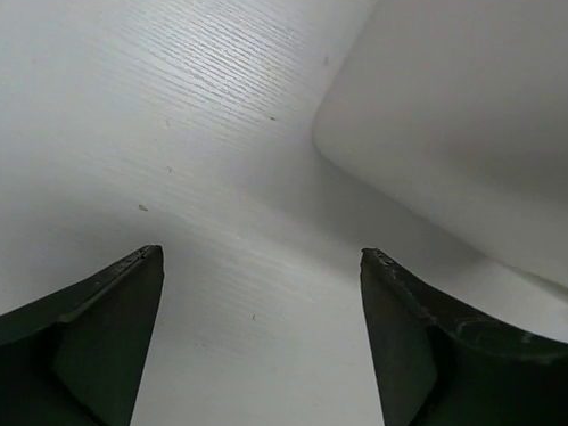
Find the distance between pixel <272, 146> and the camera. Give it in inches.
about 11.7 in
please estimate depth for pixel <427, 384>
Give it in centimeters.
about 8.4 cm
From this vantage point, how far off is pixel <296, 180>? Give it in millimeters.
about 306 mm
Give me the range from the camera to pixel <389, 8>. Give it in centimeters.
about 26.5 cm
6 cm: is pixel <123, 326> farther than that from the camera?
yes
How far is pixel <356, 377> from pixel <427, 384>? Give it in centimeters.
about 27.7 cm
